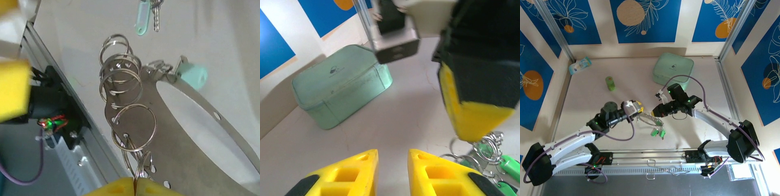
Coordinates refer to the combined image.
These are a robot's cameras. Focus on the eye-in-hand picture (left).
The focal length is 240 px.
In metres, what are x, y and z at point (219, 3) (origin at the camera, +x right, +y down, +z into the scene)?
(0.091, -0.097, 0.241)

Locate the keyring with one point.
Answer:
(205, 135)

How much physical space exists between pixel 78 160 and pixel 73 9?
11.39 inches

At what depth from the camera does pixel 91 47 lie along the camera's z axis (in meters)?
0.41

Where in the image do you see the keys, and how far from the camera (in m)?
(144,14), 0.318 m

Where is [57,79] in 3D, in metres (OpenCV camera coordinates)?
(-0.143, -0.036, 0.464)

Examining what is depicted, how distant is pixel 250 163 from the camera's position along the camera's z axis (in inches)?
8.12

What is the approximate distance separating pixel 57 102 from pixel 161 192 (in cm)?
37.1

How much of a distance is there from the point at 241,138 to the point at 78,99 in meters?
0.29

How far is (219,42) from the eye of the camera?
238 millimetres

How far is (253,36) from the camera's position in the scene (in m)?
0.21

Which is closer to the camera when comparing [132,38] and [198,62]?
[198,62]

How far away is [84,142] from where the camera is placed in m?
0.40

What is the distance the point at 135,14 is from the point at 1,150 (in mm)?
653

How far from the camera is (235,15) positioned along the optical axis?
0.23 meters

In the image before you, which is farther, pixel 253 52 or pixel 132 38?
pixel 132 38

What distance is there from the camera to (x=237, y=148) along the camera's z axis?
21.6cm

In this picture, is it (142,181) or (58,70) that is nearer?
(142,181)

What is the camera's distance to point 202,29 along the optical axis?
253 millimetres
